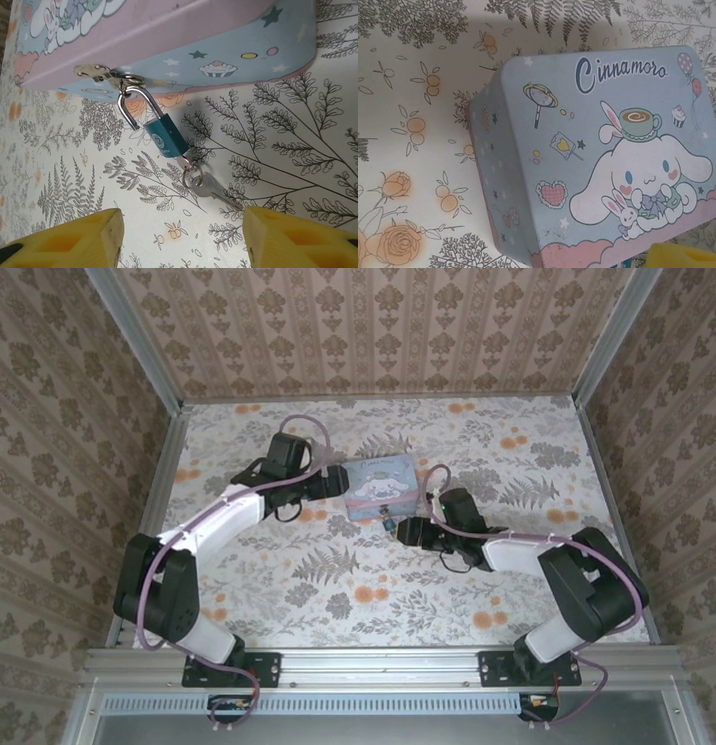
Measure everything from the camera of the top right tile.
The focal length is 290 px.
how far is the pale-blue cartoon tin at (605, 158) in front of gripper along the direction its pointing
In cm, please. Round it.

9 centimeters

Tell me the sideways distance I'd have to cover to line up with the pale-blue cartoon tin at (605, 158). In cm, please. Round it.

6 centimeters to the right

